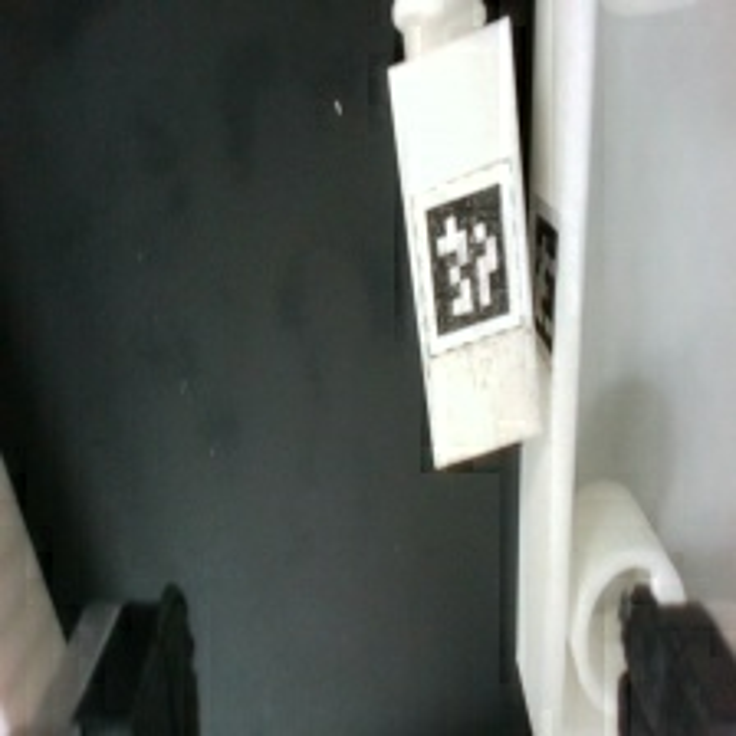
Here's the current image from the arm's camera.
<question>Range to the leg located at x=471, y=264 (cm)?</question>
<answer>13.9 cm.</answer>
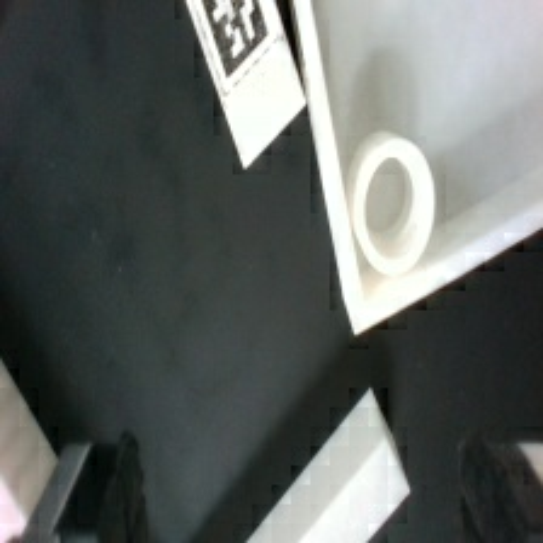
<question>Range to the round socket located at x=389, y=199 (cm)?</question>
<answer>18.7 cm.</answer>
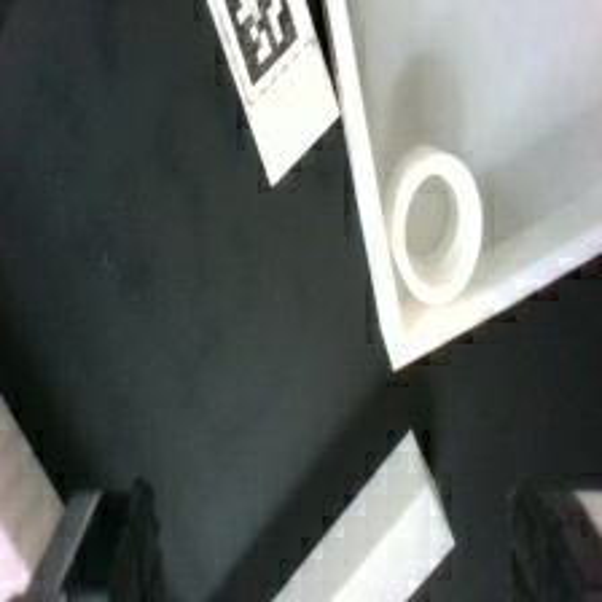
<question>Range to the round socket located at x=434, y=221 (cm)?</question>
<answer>18.7 cm.</answer>
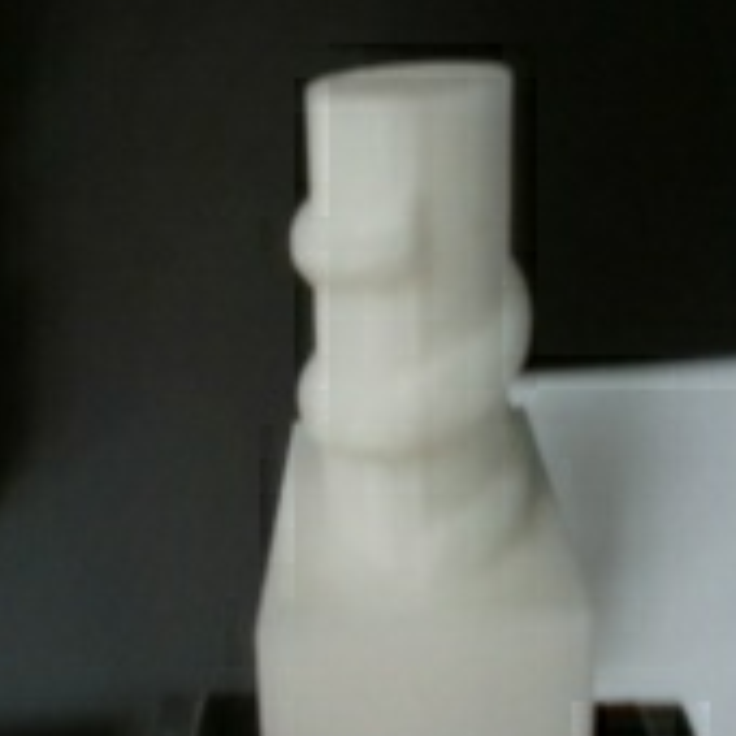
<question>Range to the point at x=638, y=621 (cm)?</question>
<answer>12.6 cm.</answer>
